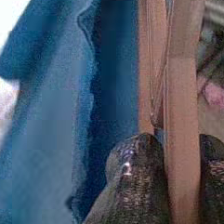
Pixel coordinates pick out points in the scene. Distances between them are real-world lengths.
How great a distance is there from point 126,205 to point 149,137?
22mm

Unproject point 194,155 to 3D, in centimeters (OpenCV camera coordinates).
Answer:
(1.6, 0.9, 7.4)

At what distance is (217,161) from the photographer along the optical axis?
73 mm

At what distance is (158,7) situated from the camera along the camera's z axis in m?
0.138

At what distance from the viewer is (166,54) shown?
8.2cm

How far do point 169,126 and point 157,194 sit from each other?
15 mm

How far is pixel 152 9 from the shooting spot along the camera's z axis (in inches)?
5.48

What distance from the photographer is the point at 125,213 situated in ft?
0.205

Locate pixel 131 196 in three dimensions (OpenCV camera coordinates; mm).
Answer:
(3, 15, 66)

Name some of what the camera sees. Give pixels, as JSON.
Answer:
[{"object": "pinkish-brown hanger", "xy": [179, 98]}]

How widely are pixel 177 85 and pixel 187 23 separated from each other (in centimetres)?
1.3

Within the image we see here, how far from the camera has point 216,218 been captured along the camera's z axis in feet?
0.203

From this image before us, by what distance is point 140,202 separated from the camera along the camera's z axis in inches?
2.55

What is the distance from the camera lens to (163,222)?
2.52 inches
